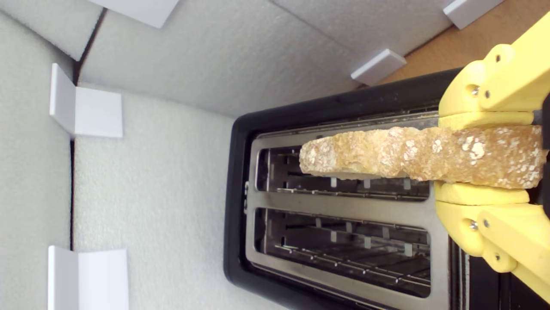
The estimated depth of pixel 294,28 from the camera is 0.421 meters.
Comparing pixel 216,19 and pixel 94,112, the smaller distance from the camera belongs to pixel 216,19.
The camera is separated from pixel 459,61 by 0.472 meters.
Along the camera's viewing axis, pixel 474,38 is 0.459 meters out.
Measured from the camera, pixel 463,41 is 0.469 meters away.
